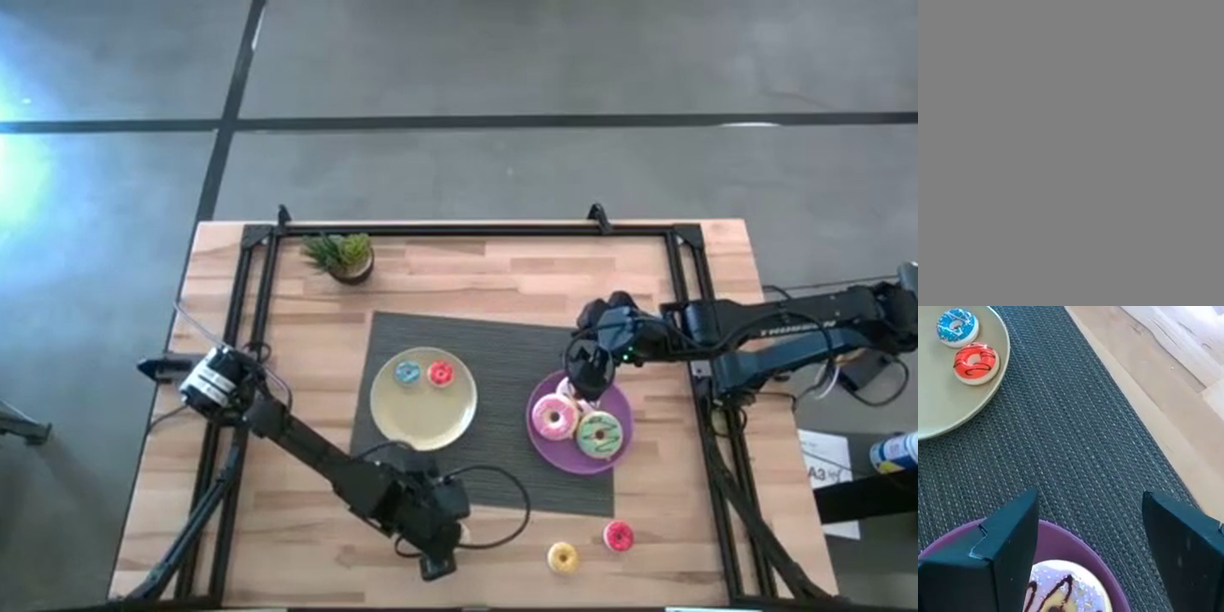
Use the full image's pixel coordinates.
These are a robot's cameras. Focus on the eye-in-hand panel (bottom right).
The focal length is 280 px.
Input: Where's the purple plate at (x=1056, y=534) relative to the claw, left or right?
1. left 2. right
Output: 1
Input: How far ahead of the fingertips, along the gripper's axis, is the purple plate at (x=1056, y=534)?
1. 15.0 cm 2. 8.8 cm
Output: 2
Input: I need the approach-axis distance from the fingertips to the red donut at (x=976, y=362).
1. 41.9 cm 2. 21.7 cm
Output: 2
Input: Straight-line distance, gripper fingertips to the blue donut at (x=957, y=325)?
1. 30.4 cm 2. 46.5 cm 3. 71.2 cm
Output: 1
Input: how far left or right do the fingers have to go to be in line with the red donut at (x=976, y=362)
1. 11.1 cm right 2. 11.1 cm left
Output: 2
